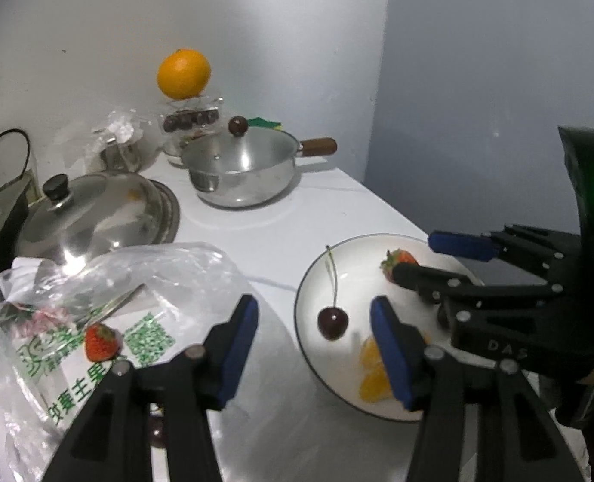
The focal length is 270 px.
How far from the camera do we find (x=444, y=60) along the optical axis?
1.042 ft

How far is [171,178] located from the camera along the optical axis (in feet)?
1.375

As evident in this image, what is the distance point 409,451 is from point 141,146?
61.7 cm

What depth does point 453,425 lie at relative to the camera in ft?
0.147

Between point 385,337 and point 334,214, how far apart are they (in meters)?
0.263

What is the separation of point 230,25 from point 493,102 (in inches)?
21.17

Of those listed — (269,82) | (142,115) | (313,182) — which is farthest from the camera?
(269,82)

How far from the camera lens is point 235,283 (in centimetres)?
20.1

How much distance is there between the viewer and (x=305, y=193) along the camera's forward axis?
1.264 feet

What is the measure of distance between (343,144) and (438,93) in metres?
0.443

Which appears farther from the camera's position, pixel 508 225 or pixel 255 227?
pixel 255 227

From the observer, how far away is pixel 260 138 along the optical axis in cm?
38.3

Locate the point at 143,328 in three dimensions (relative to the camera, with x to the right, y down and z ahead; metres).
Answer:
(-0.147, 0.083, 0.211)

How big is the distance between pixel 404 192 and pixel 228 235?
1.279 ft

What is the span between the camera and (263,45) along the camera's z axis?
486mm

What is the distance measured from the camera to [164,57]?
0.399 meters

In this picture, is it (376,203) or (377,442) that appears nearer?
(377,442)

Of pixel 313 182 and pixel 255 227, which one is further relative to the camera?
pixel 313 182

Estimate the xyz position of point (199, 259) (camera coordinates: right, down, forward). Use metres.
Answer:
(-0.080, 0.016, 0.207)

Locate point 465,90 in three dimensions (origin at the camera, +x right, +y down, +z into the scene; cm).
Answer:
(27.1, -24.7, 31.3)

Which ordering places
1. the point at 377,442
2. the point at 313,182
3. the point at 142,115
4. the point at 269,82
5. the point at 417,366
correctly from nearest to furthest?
the point at 417,366
the point at 377,442
the point at 313,182
the point at 142,115
the point at 269,82

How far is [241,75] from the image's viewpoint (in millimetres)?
514

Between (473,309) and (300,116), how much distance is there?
0.669 meters
